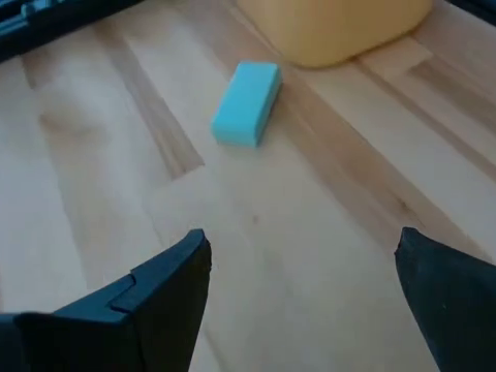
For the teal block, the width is three centimetres.
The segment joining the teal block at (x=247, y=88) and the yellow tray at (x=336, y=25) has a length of seven centimetres.
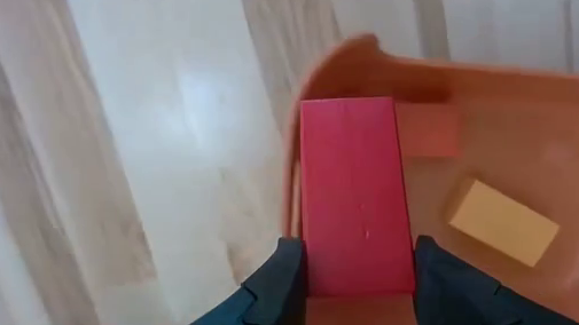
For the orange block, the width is three centimetres.
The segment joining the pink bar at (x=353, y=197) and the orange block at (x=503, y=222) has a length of fifteen centimetres.
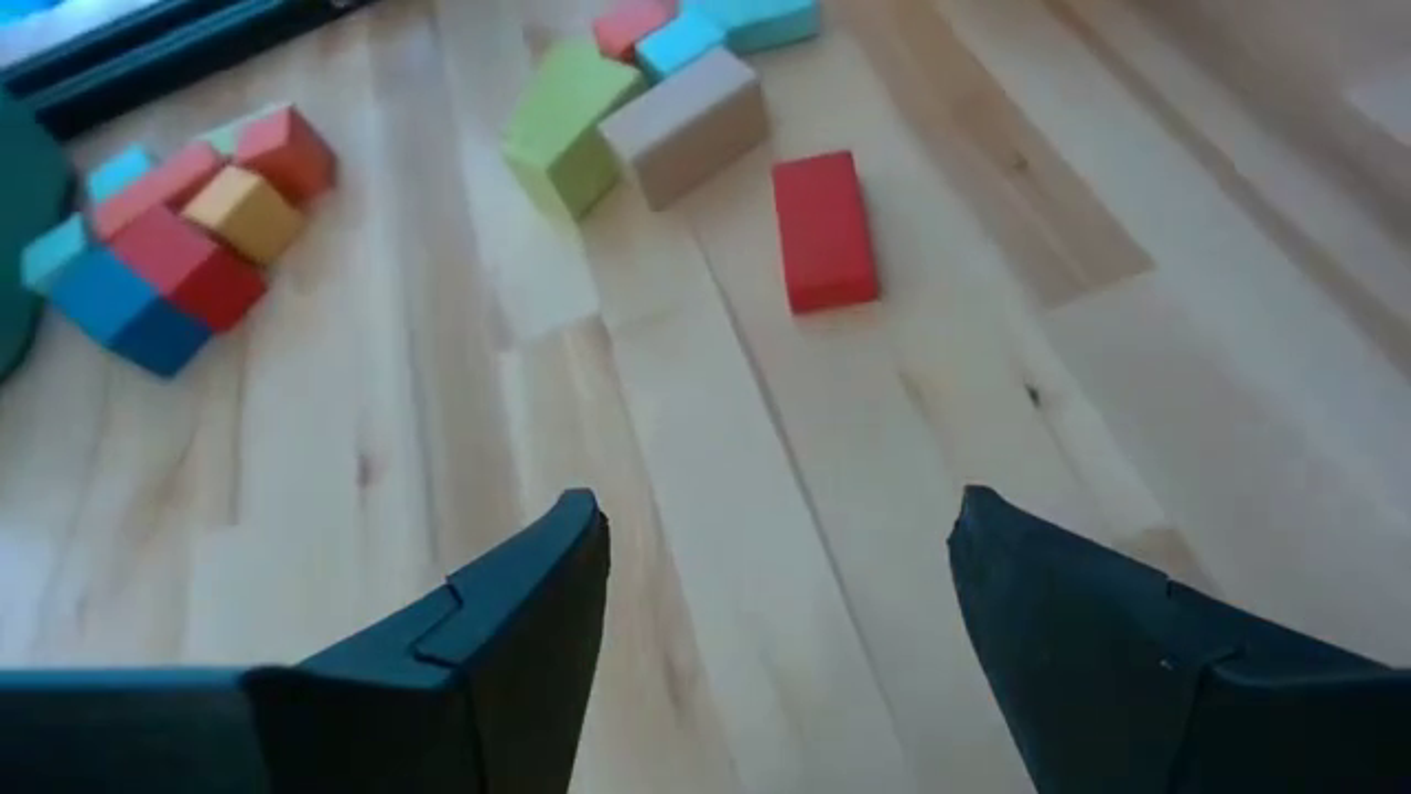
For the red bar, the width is three centimetres.
